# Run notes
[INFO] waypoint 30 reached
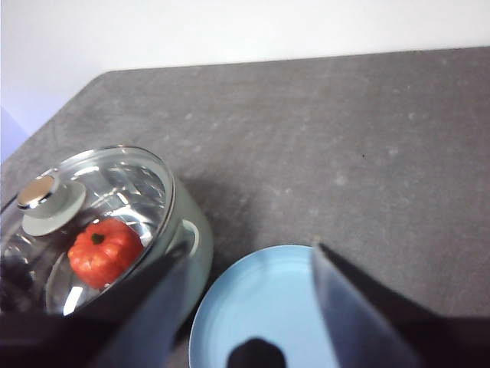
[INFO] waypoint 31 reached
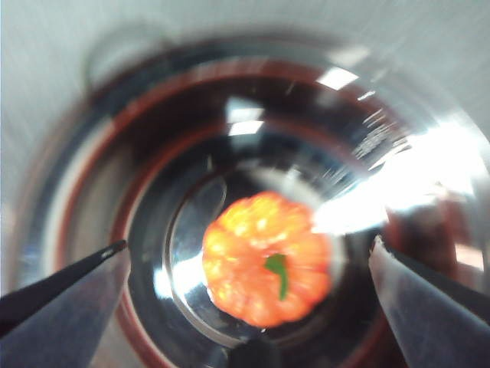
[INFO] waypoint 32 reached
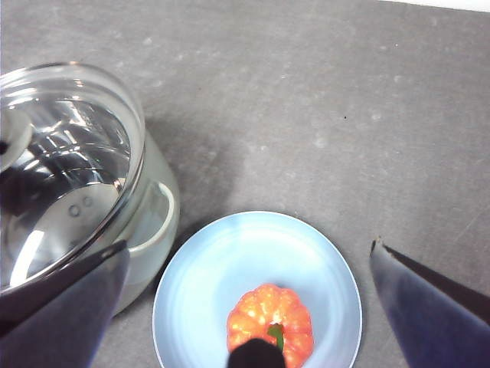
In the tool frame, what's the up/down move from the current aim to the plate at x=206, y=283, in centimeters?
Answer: Move 16.3 cm down.
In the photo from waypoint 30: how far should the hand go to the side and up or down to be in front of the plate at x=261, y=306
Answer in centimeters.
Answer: Translate 1.2 cm to the right and 20.5 cm down.
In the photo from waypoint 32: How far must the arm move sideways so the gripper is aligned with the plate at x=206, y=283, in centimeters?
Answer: Something like 4.8 cm to the left.
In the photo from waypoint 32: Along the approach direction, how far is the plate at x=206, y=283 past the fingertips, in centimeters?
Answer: Roughly 19.1 cm ahead of the tips.
